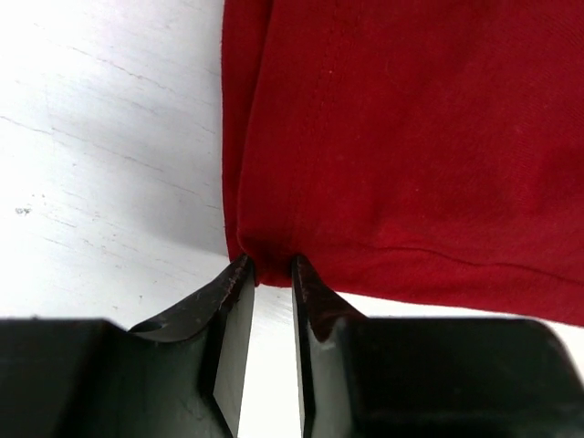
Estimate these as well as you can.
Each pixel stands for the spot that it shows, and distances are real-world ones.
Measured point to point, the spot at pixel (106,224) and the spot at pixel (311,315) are 111 mm apart.
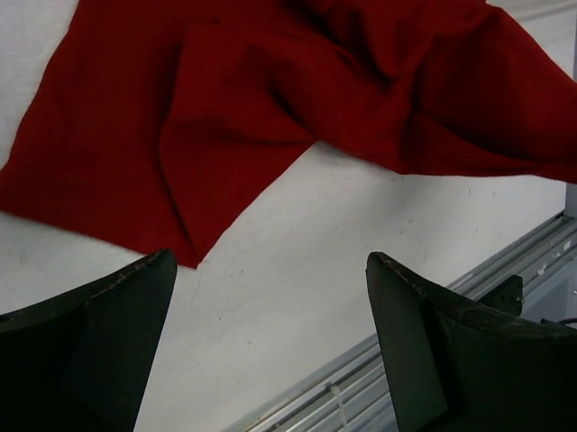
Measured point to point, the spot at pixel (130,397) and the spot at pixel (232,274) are 171 mm apart.
